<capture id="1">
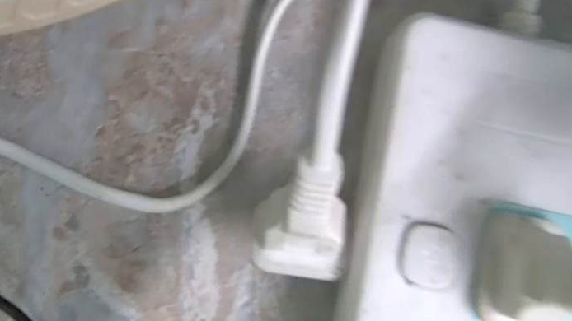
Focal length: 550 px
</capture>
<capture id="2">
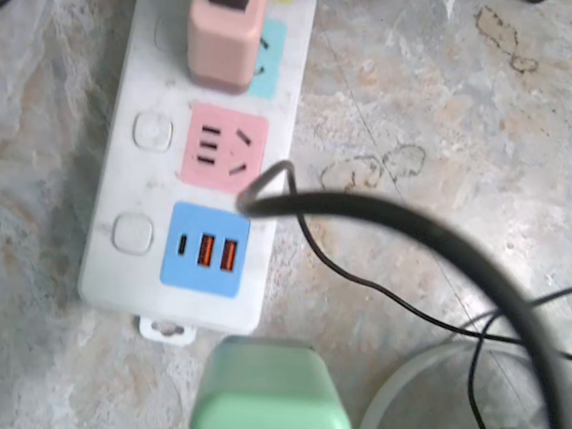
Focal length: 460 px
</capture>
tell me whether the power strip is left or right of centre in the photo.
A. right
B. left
B
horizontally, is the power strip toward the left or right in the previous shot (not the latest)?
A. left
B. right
B
